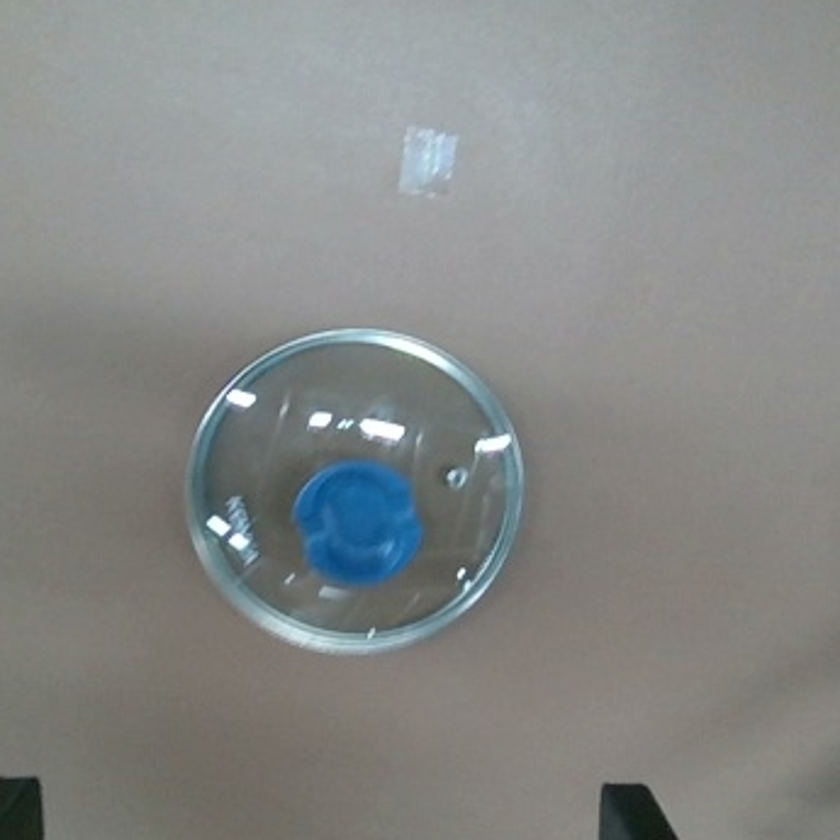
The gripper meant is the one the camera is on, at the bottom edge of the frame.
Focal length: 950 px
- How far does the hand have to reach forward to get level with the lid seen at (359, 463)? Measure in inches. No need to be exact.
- Approximately 11 inches
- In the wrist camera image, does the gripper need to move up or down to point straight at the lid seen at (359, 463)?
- Up
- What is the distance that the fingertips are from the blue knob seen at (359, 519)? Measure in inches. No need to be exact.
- Approximately 11 inches
